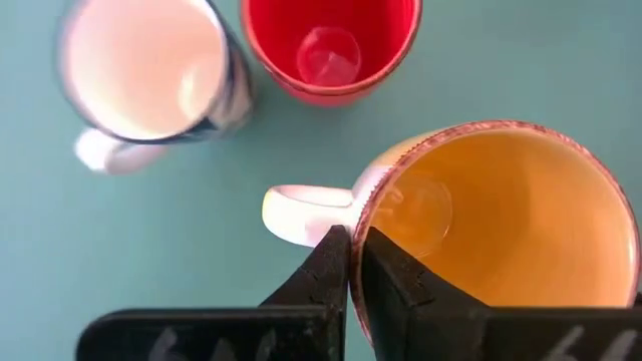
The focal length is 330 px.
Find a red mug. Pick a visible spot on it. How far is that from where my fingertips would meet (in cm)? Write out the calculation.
Where the fingertips would meet: pixel (353, 240), depth ≈ 11.0 cm
Red mug: pixel (331, 44), depth ≈ 25.4 cm
Ahead = object depth - fingertip depth = 25.4 - 11.0 = 14.4 cm
Right of the fingertips ≈ -0.4 cm
Down from the fingertips ≈ -12.8 cm
Distance = sqrt(ahead^2 + right^2 + down^2) = sqrt(14.4^2 + (-0.4)^2 + (-12.8)^2) = 19.3 cm
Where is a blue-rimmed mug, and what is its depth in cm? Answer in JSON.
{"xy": [154, 71], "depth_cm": 15.8}
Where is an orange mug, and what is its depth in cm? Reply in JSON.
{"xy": [489, 195], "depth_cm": 14.0}
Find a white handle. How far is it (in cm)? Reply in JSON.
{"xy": [112, 156], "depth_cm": 17.8}
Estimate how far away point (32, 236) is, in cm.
27.3
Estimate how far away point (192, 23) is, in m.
0.155
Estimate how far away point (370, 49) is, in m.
0.236
